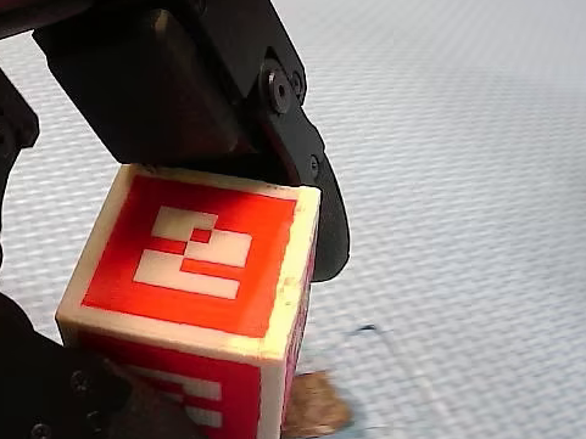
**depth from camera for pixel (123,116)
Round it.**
It's about 12 cm away.

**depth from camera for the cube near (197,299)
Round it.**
It's about 11 cm away.

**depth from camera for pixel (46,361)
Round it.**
It's about 9 cm away.

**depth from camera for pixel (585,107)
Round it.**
It's about 31 cm away.

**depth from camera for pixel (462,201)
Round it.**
It's about 24 cm away.

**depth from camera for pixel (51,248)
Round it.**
It's about 20 cm away.

